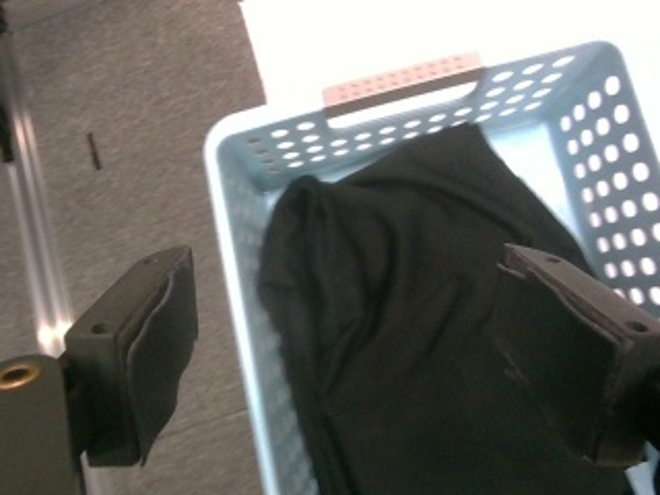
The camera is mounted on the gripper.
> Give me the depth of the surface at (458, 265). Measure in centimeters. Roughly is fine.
About 27 centimeters.
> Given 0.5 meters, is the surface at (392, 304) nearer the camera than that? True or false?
True.
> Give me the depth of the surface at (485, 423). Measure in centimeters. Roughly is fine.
About 26 centimeters.
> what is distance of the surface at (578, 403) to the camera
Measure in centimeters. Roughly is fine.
About 8 centimeters.
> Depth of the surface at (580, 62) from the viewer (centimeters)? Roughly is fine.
About 23 centimeters.
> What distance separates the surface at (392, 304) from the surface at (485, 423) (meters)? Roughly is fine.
About 0.09 meters.
